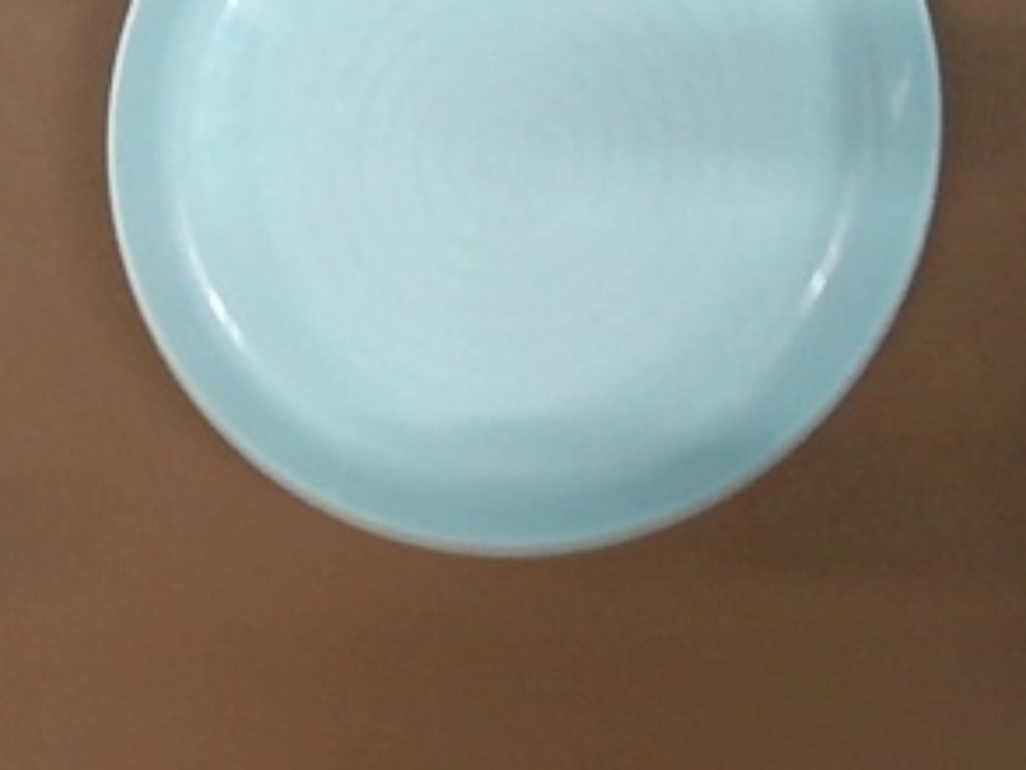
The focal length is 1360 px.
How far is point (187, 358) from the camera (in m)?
0.33
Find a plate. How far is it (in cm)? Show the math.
Location: (527, 99)
Endpoints: (110, 131), (936, 131)
Size in the image = 936 − 110 = 826 px
Actual size ≈ 18.5 cm
Depth = focal length × actual size / size in the image = 1360 × 18.5 / 826 = 30.5 cm
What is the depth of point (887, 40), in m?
0.30
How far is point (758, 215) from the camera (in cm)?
31.8
